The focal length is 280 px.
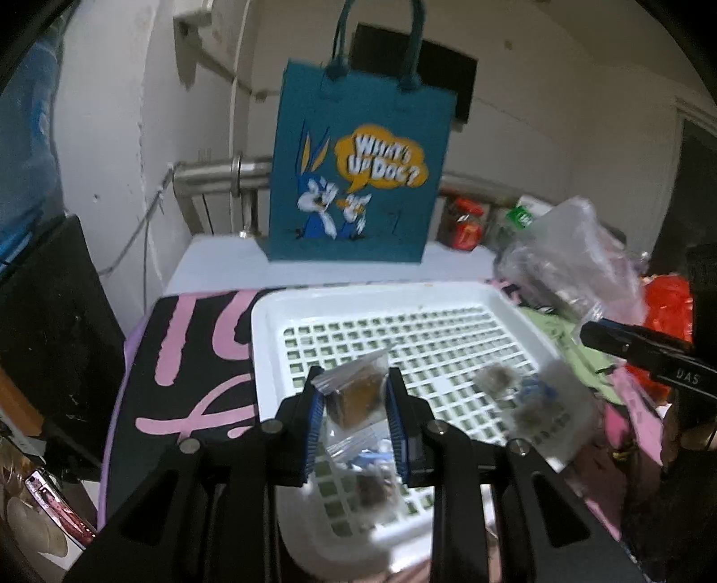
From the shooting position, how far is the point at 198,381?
21.0cm

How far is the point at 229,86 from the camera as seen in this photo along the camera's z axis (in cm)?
59.1

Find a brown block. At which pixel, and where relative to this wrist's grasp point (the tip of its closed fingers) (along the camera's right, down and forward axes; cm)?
(356, 395), offset (0.1, 0.3, -2.3)

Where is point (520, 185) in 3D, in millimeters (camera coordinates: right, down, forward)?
(1294, -919, 1736)

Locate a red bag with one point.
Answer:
(668, 305)

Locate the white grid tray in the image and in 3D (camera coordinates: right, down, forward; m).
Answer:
(269, 323), at (-0.080, 0.019, 0.250)

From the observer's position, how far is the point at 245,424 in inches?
7.46

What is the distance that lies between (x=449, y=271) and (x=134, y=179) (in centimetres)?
50.4

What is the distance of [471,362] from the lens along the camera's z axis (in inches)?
10.45

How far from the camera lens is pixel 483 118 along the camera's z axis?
135.9 centimetres

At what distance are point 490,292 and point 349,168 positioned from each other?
26.4 cm

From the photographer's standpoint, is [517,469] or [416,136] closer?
[517,469]

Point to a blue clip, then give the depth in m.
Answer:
(536, 388), 0.221 m

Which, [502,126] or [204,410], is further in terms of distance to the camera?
[502,126]

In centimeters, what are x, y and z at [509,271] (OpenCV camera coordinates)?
(28.0, -5.6, 44.3)

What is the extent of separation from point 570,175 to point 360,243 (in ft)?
8.607

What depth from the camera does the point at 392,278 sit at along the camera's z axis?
16.03 inches

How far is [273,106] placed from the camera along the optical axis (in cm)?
111.3

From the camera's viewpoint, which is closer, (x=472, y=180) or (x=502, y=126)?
(x=472, y=180)

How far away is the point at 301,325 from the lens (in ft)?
0.903

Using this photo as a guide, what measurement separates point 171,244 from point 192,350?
0.789ft
